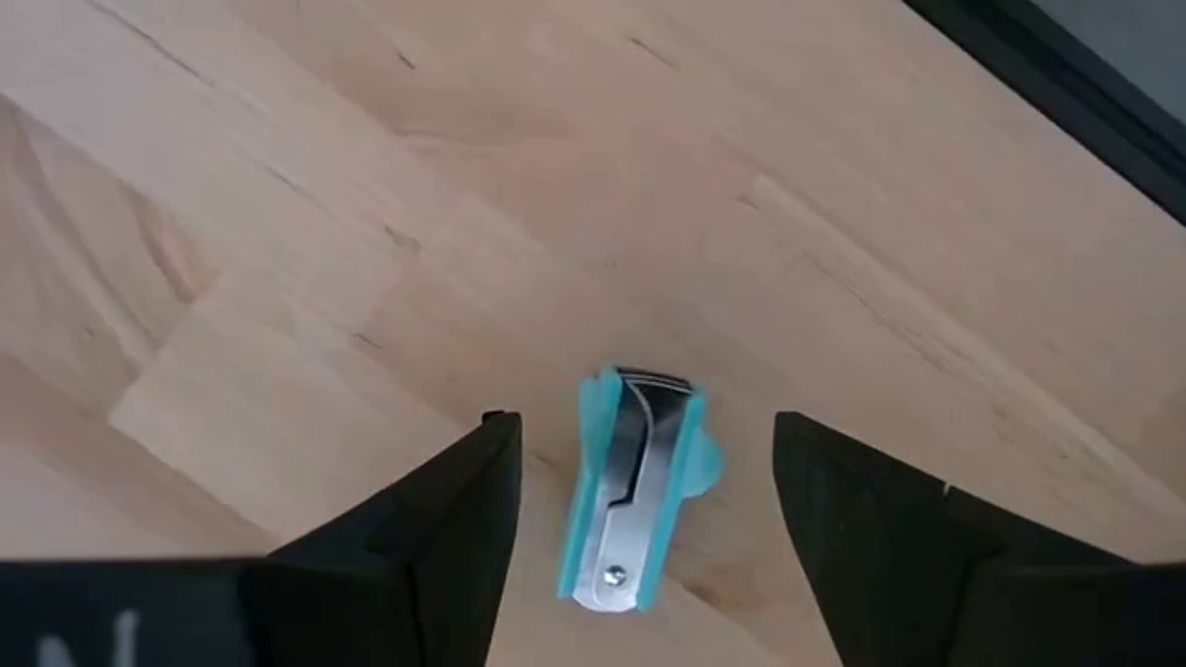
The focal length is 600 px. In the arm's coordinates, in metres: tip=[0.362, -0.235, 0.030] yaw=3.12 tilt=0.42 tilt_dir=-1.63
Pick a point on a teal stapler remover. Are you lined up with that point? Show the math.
Teal stapler remover: at (632, 486)
Spot straight below the gripper: (645, 435)
Error right in the picture ≈ -0.002 m
Error up in the picture ≈ -0.011 m
Picture right, in the arm's axes = (cos(yaw), sin(yaw)) = (cos(3.12), sin(3.12)) = (-1.000, 0.022)
Picture up, in the arm's axes = (-sin(yaw), cos(yaw)) = (-0.022, -1.000)
Move = error right · picture right + error up · picture up = -0.002 · (-1.000, 0.022) + (-0.011) · (-0.022, -1.000) = (0.002, 0.011) m
Goal = tip + move = (0.362, -0.235) + (0.002, 0.011) = (0.364, -0.224) m
Length of the move = √(0.002² + 0.011²) = 0.011 m
Lined up (within 0.02 m)? 0.011 < 0.02, so yes
